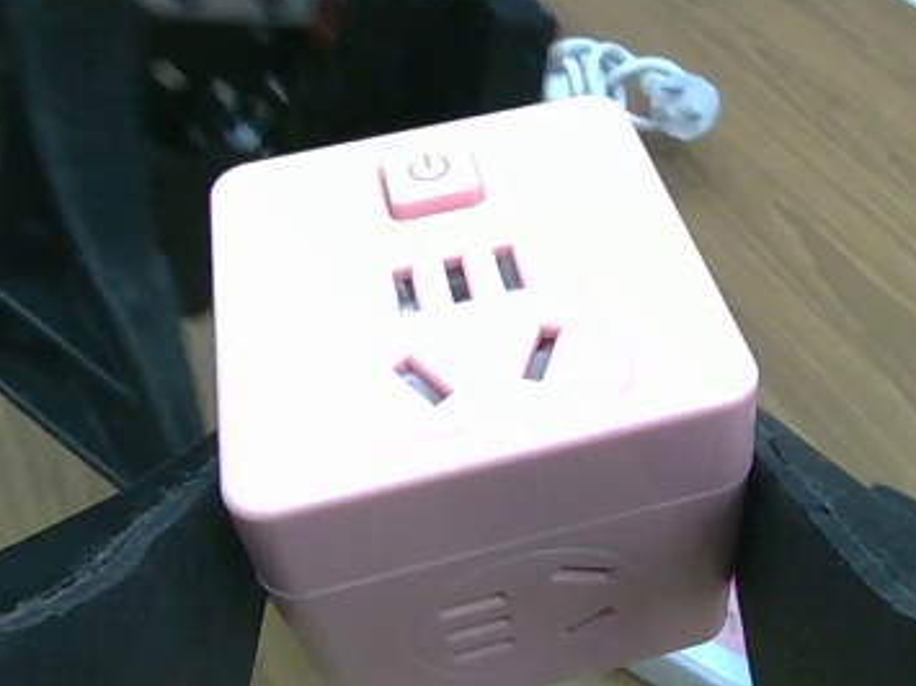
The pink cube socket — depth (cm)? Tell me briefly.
The distance between the lens and the pink cube socket is 11.5 centimeters.
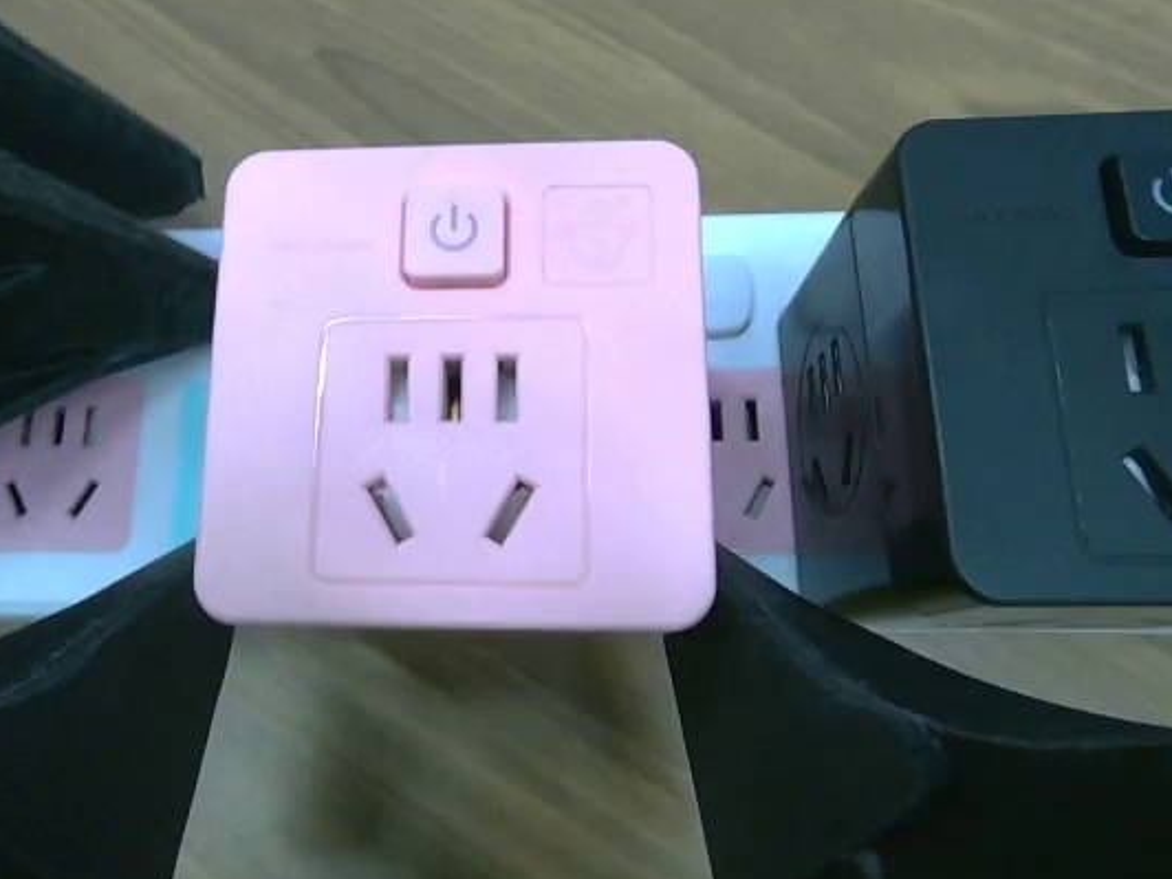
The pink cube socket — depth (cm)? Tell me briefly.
The distance between the lens and the pink cube socket is 9.8 centimeters.
